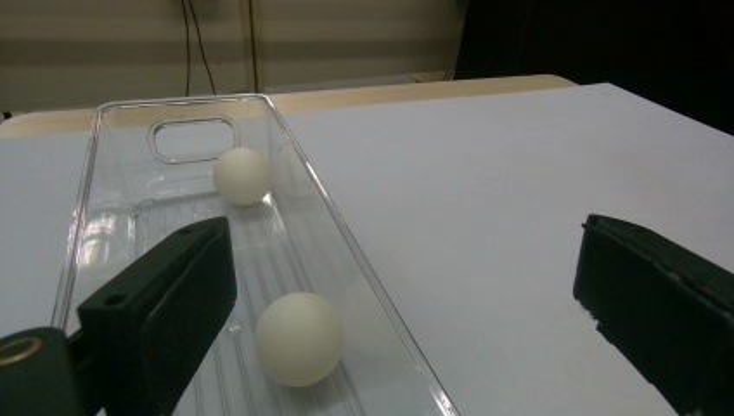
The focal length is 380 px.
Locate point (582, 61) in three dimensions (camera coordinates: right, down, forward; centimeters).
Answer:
(59.6, -40.7, 103.4)

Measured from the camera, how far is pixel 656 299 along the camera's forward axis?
67 mm

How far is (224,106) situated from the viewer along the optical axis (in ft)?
0.825

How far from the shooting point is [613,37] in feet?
3.106

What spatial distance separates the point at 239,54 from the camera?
4.523 feet

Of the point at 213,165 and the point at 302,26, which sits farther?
the point at 302,26

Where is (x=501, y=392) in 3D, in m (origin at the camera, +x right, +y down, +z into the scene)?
(0.067, 0.093, 0.188)

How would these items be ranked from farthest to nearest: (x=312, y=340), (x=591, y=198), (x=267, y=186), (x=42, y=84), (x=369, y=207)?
1. (x=42, y=84)
2. (x=591, y=198)
3. (x=369, y=207)
4. (x=267, y=186)
5. (x=312, y=340)

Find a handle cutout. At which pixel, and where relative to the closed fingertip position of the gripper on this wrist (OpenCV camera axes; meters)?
(191, 139), offset (-0.166, -0.069, 0.220)

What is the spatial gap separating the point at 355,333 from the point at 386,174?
0.161m

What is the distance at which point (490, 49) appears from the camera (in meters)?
1.311

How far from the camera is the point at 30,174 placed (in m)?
0.279

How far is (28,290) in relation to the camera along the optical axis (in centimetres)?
20.7

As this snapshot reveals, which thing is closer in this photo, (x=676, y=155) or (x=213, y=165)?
(x=213, y=165)

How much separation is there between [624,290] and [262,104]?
238mm

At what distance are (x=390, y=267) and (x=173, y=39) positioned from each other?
135.7cm

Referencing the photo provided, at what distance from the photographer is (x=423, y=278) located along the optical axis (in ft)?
0.794

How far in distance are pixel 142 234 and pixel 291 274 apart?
0.338ft
